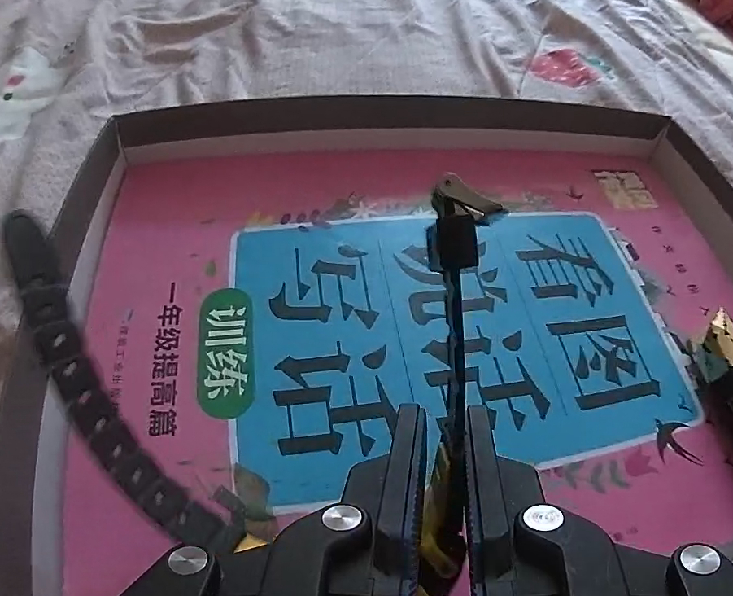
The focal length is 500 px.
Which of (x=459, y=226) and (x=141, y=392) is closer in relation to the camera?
(x=459, y=226)

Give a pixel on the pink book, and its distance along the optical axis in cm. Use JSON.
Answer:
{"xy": [374, 302], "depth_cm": 18.4}

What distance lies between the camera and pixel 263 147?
0.23 metres

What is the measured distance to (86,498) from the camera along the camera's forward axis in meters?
0.13

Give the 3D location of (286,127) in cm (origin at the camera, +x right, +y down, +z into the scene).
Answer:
(-3.9, -7.9, 22.5)

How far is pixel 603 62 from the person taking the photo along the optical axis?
0.34 metres

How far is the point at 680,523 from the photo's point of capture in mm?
132

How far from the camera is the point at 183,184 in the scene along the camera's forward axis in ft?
0.71

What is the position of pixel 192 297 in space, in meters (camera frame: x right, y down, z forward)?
(-0.066, 0.000, 0.181)

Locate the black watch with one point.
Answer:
[455,252]

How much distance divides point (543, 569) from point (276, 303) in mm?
136

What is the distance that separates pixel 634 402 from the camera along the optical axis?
0.16 metres

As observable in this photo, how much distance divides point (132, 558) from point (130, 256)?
116mm

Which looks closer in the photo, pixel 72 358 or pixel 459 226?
pixel 459 226

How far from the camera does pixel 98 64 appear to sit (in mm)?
279

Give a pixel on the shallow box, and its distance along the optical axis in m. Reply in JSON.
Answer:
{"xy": [374, 113], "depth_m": 0.227}

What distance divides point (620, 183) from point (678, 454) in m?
0.15

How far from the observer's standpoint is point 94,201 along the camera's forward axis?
0.621 ft

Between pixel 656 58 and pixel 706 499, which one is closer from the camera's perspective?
pixel 706 499

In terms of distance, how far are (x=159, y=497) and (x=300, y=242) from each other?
11.1 cm
